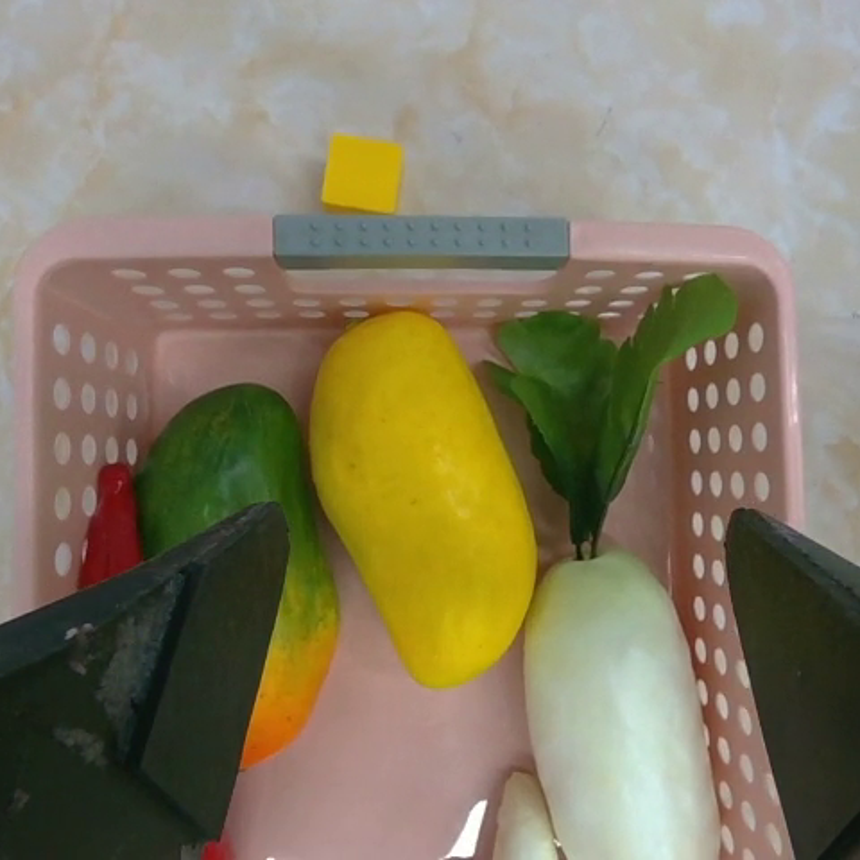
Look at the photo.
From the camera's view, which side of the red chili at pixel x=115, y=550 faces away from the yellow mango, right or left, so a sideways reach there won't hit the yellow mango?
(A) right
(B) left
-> (B)
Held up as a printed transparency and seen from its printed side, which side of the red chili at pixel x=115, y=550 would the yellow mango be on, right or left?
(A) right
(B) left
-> (A)
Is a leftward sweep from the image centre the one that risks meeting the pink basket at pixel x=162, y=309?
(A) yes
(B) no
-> (A)
